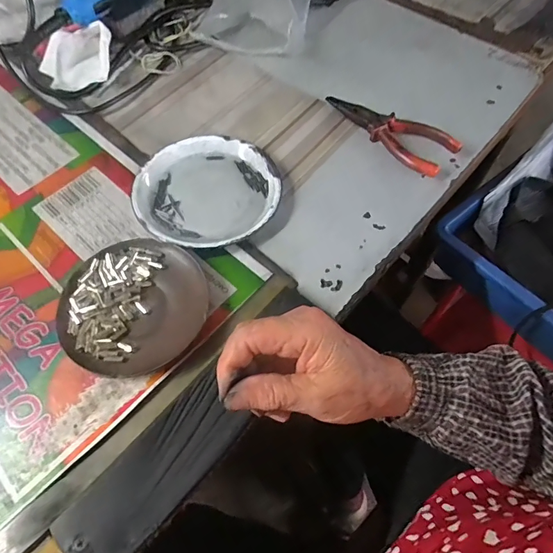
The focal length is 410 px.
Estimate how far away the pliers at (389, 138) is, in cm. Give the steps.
Opposite edges: (325, 100), (439, 167)
Actual size parallel to the image plane ≈ 13.5 cm
Apparent size = √((439 − 325)² + (167 − 100)²) = 132 px
Distance from the camera = focal length × actual size / apparent size = 410 × 13.5 / 132 = 41.9 cm
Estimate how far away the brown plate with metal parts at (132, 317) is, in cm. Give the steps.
Opposite edges: (57, 308), (208, 308)
Actual size parallel to the image plane ≈ 12.1 cm
Apparent size = 208 − 57 = 151 px
Distance from the camera = focal length × actual size / apparent size = 410 × 12.1 / 151 = 32.9 cm
